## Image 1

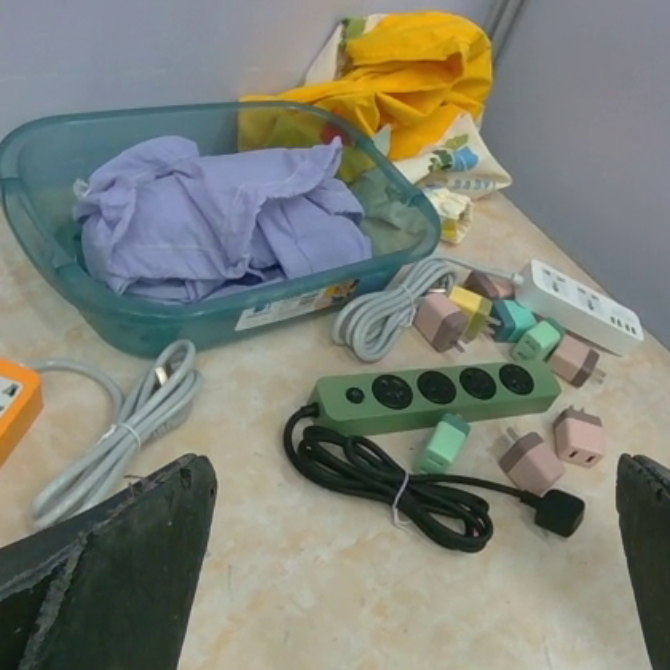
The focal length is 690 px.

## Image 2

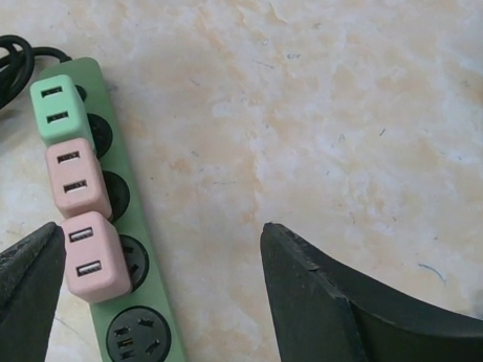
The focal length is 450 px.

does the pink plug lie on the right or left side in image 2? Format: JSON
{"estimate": "left"}
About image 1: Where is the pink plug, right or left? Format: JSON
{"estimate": "right"}
